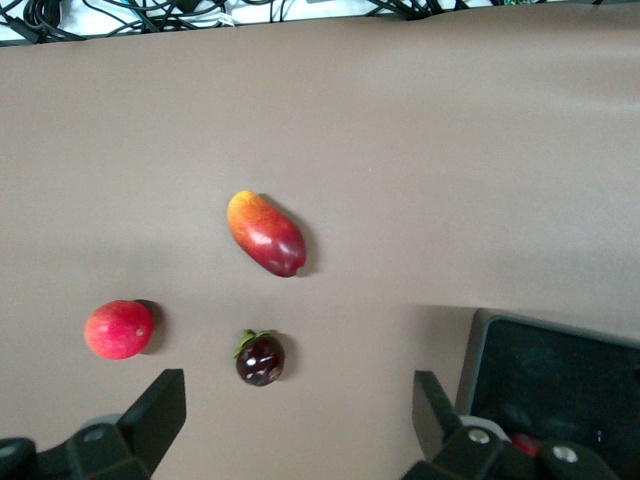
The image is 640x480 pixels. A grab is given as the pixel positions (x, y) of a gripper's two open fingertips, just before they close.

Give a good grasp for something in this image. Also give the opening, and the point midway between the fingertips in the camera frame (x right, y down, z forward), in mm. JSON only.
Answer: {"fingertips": [[247, 260], [288, 206]], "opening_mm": 84, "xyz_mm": [-68, -13, 474]}

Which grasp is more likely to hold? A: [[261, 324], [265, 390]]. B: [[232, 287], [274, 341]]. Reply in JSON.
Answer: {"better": "A", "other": "finger_hits_object"}

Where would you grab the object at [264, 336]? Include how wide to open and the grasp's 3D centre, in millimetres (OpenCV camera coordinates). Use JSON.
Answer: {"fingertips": [[241, 329], [282, 384]], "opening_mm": 85, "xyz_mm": [-77, 140, 481]}

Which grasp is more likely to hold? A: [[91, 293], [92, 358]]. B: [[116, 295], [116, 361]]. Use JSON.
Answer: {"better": "B", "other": "slips"}

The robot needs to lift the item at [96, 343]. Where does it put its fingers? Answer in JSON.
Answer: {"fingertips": [[112, 296], [131, 361]]}

